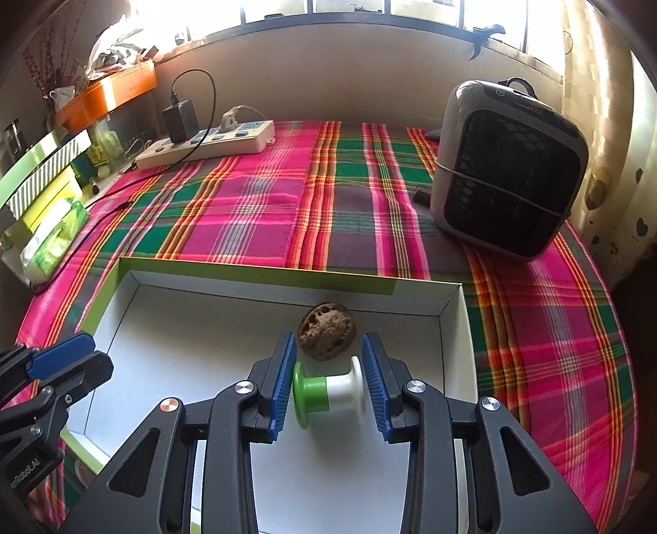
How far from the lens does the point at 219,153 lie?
0.305 metres

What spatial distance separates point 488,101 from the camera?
10.4 centimetres

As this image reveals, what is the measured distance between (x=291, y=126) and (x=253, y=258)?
300mm

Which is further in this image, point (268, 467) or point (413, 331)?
point (413, 331)

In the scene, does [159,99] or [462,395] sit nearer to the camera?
[462,395]

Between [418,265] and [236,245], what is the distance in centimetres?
14.2

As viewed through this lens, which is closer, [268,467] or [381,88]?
[268,467]

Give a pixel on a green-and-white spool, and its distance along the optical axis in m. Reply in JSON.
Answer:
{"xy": [329, 397], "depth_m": 0.101}

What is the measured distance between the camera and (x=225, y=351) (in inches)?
5.46

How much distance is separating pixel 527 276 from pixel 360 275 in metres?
0.160

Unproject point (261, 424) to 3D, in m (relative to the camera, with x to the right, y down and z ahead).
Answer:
(-0.020, 0.045, 0.065)

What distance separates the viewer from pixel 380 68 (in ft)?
1.089

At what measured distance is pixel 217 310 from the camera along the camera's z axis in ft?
0.510

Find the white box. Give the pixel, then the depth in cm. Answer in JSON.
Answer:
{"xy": [454, 325], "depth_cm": 12.1}

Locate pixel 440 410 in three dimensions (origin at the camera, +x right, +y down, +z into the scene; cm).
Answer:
(3.5, 4.2, 6.4)

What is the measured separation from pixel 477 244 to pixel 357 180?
0.136 metres

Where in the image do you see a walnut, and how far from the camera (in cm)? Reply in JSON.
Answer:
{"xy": [327, 331], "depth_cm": 12.2}

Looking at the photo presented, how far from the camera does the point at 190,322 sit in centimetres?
15.0

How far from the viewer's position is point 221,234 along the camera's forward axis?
0.668ft

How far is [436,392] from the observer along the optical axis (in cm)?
7.4
